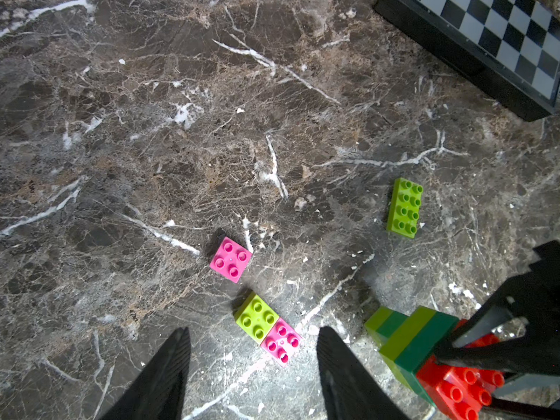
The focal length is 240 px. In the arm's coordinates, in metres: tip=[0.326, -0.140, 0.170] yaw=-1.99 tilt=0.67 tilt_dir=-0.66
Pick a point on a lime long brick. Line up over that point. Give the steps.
Lime long brick: at (404, 207)
Going straight down, the gripper lands at: (222, 283)
Error right in the picture: about 0.213 m
Error up in the picture: about 0.077 m
Picture right, in the arm's axes = (cos(yaw), sin(yaw)) = (cos(-1.99), sin(-1.99)) = (-0.407, -0.913)
Picture up, in the arm's axes = (-sin(yaw), cos(yaw)) = (0.913, -0.407)
Move = error right * picture right + error up * picture up = 0.213 * (-0.407, -0.913) + 0.077 * (0.913, -0.407) = (-0.016, -0.226) m
Goal = tip + move = (0.326, -0.140) + (-0.016, -0.226) = (0.310, -0.366) m
Length of the move = sqrt((-0.016)^2 + (-0.226)^2) = 0.227 m
Lined up before the move (within 0.02 m)? 0.227 >= 0.02, so no
